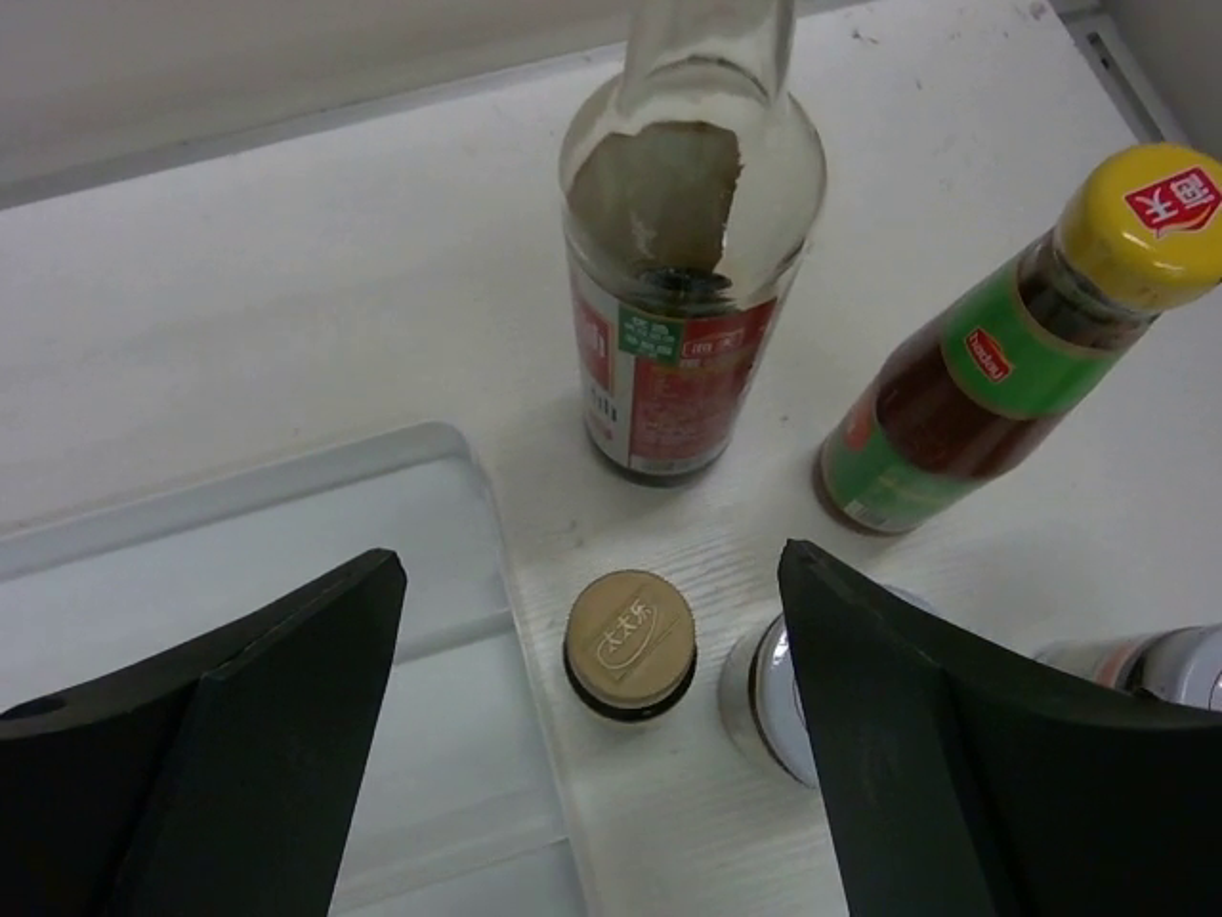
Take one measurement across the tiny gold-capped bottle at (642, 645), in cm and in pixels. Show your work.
Physical size ~ 2.9 cm
Edge pixels: (564, 645), (695, 645)
Size in the image = 695 - 564 = 131 px
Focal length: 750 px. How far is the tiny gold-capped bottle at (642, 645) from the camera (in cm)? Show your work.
Depth = focal length * physical size / size in the image = 750 * 2.9 / 131 = 16.6 cm
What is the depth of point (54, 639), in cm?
30.4
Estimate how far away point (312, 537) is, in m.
0.317
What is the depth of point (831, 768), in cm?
11.5
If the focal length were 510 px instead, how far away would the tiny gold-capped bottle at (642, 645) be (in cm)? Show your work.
Depth = focal length * physical size / size in the image = 510 * 2.9 / 131 = 11.3 cm
